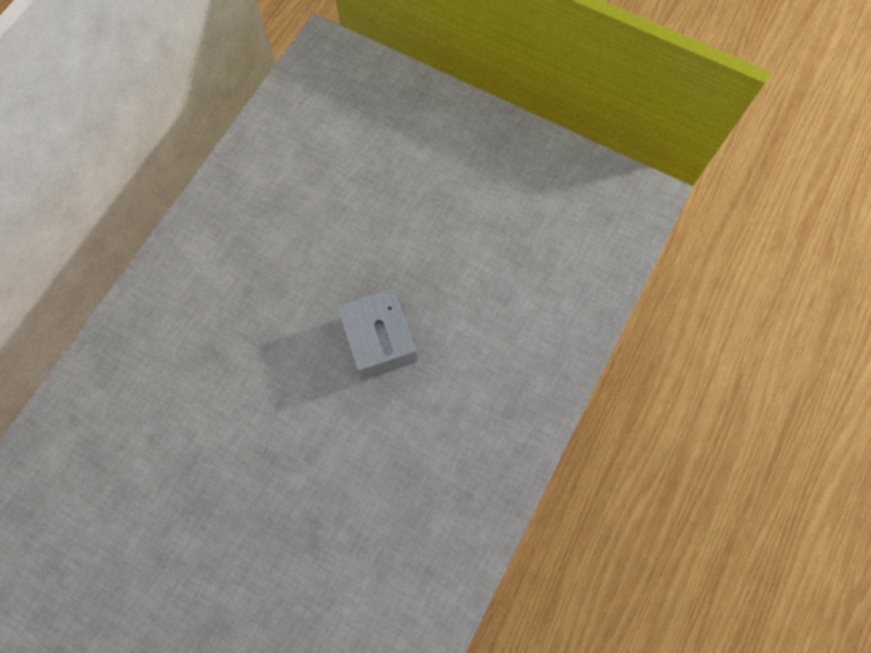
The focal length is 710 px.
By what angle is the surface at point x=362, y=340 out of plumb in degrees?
90 degrees
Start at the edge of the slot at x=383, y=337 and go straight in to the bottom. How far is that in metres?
0.015m
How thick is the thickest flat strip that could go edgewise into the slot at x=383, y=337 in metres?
0.013m
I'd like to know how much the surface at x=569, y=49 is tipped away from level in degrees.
90 degrees
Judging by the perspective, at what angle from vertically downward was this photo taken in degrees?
18 degrees
